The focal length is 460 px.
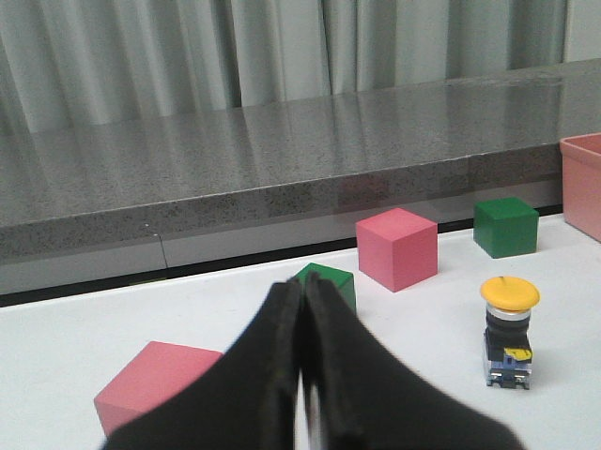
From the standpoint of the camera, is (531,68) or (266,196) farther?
(531,68)

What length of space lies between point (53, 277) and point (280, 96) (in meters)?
0.737

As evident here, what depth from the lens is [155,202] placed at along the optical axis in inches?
20.46

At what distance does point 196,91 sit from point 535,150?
31.91 inches

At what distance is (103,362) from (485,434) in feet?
1.416

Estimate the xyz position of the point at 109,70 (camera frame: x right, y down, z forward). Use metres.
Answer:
(-0.441, -0.307, 1.066)

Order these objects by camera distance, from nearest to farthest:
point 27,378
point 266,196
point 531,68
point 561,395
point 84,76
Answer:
1. point 561,395
2. point 27,378
3. point 266,196
4. point 84,76
5. point 531,68

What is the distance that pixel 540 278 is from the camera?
18.29 inches

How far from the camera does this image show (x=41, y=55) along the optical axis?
104.5 cm

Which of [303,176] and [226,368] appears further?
[303,176]

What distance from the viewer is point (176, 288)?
52.6 cm

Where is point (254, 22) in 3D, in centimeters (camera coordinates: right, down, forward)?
(-10.9, -42.0, 107.2)

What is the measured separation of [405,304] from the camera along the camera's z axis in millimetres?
451

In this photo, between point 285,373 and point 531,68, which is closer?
point 285,373

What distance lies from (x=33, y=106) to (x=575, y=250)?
43.04 inches

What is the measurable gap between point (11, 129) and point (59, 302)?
771mm

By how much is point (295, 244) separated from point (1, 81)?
904 mm

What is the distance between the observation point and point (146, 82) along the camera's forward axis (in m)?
1.089

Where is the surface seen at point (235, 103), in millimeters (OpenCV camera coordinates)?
(-162, -247, 1132)

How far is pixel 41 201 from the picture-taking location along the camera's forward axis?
1.865 feet

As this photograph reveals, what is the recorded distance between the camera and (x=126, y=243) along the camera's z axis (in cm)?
53.6

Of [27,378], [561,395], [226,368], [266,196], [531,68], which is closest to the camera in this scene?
[226,368]

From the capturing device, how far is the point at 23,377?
16.33 inches
